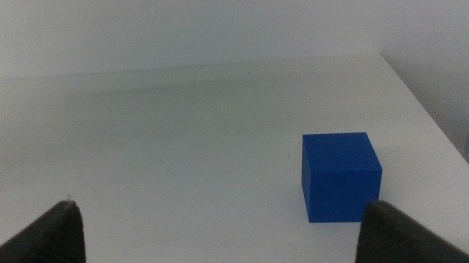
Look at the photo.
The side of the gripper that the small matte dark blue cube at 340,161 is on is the right.
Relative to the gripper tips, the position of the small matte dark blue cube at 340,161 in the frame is higher.
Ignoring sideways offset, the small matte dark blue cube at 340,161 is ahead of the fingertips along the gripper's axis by 20.4 centimeters.
